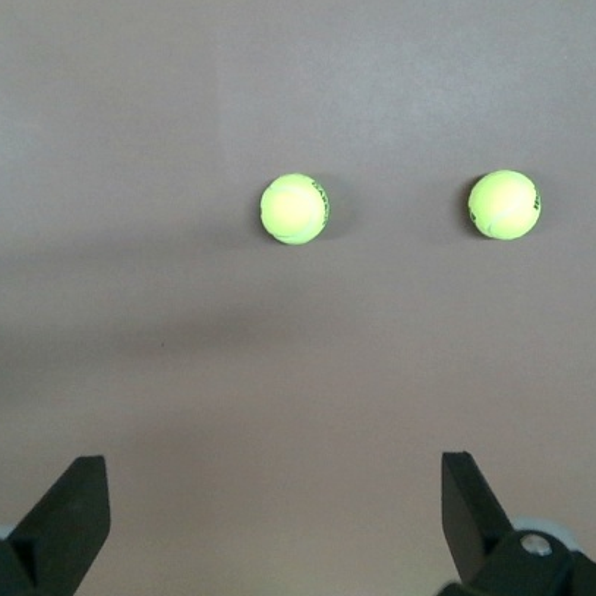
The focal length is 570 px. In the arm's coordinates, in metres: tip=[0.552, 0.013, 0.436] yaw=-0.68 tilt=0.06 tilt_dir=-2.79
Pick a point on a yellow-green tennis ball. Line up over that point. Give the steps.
Yellow-green tennis ball: pixel (295, 204)
Where the gripper would land: (311, 243)
Error right in the image ≈ -0.014 m
Error up in the image ≈ 0.046 m
Image right, in the arm's axes = (cos(yaw), sin(yaw)) = (cos(-0.68), sin(-0.68)) = (0.778, -0.629)
Image up, in the arm's axes = (-sin(yaw), cos(yaw)) = (0.629, 0.778)
Move = error right × image right + error up × image up = -0.014 × (0.778, -0.629) + 0.046 × (0.629, 0.778) = (0.018, 0.045) m
Goal = tip + move = (0.552, 0.013) + (0.018, 0.045) = (0.570, 0.058) m
Distance to move = √(0.018² + 0.045²) = 0.048 m
Lined up to begin with (within 0.02 m)? 0.048 ≥ 0.02, so no
